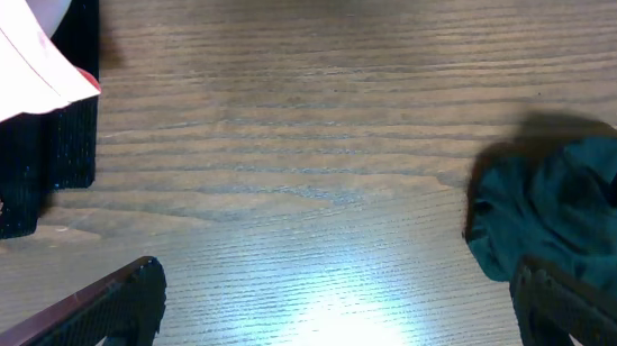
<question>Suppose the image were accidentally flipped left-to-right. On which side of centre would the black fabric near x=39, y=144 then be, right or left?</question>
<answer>right</answer>
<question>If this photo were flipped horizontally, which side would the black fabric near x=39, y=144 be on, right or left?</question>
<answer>right</answer>
